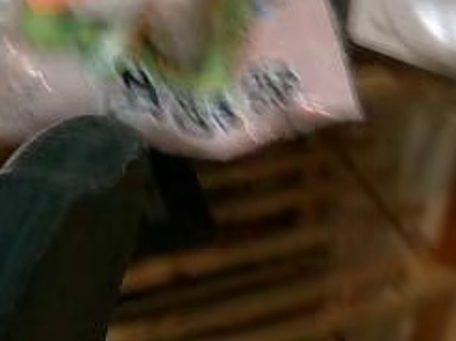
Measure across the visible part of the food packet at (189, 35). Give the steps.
Real size ≈ 14.7 cm
Opposite edges: (10, 22), (340, 46)
Size in pixels = √((340 - 10)² + (46 - 22)²) = 331 px
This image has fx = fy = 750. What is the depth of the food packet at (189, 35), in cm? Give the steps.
Distance = focal length · real size / size in pixels = 750 · 14.7 / 331 = 33.3 cm
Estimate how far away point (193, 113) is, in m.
0.329
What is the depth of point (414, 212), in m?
0.566
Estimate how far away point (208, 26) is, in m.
0.353
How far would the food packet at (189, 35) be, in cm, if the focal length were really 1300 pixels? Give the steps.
Distance = focal length · real size / size in pixels = 1300 · 14.7 / 331 = 57.7 cm
